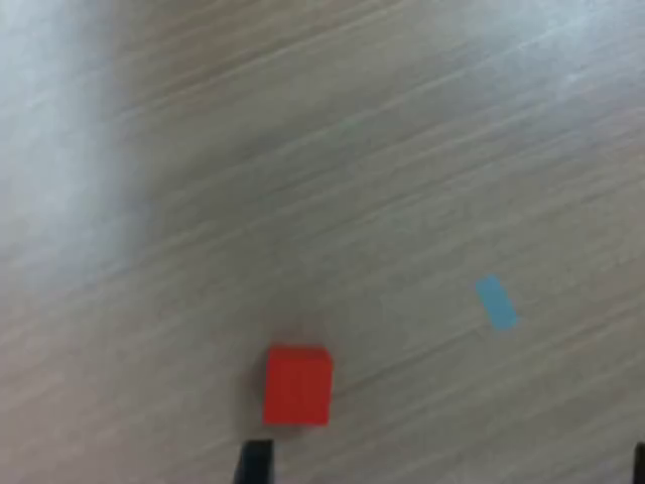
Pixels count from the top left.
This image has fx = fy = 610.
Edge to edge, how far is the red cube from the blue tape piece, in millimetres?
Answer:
71 millimetres
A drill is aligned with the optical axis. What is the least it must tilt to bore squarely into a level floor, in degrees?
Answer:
4 degrees
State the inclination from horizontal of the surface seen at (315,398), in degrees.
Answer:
5 degrees
